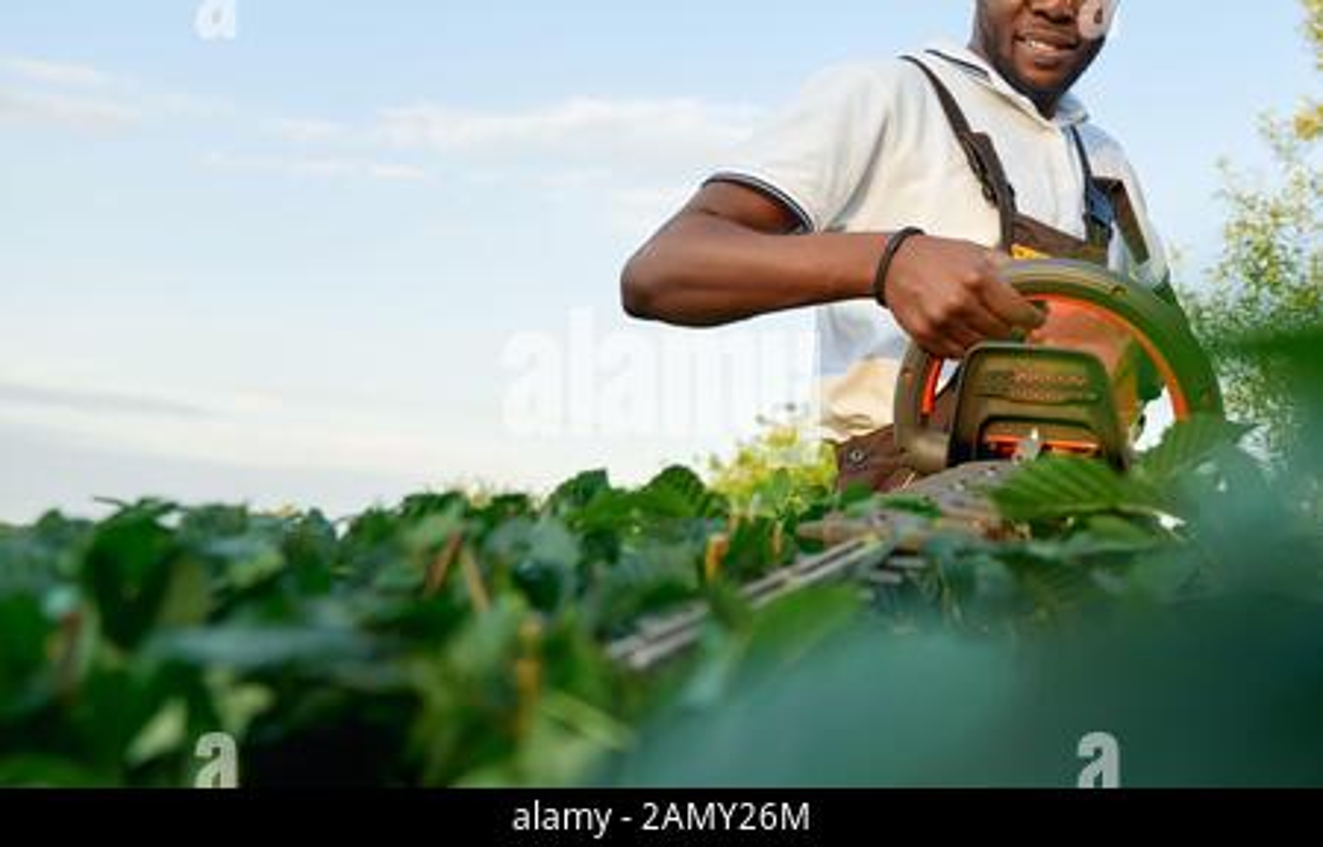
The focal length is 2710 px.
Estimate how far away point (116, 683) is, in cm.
152.0
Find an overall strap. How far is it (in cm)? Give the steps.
Position in the image: (977, 154)
Opposite edges: (912, 57), (1012, 239)
Span in the image = √((1012 − 912)² + (239 − 57)²) = 208 px
True span ≈ 24.3 cm
Distance = focal length × true span ÷ span in the image = 2710 × 24.3 ÷ 208 = 316.6 cm
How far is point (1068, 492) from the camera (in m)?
1.834
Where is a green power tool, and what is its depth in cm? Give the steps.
Position in the image: (995, 430)
Opposite edges: (630, 666), (1171, 307)
Span in the image = √((1171 − 630)² + (666 − 307)²) = 649 px
True span ≈ 56.2 cm
Distance = focal length × true span ÷ span in the image = 2710 × 56.2 ÷ 649 = 234.7 cm
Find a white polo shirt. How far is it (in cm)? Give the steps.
Position in the image: (915, 183)
Opposite edges: (821, 313), (1068, 95)
Span in the image = √((1068 − 821)² + (313 − 95)²) = 329 px
True span ≈ 38.7 cm
Distance = focal length × true span ÷ span in the image = 2710 × 38.7 ÷ 329 = 318.8 cm
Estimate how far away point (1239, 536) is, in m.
1.694
